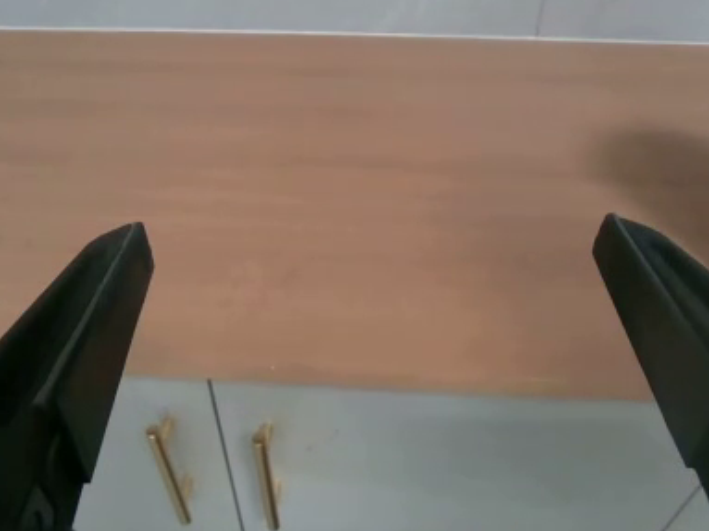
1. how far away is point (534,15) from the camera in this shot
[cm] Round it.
about 83 cm
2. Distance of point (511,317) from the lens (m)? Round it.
about 0.43 m
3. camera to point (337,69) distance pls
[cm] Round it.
about 76 cm
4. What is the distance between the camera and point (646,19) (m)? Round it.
about 0.82 m
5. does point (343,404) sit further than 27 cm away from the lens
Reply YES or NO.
YES
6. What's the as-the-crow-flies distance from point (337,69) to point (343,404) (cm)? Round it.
about 49 cm
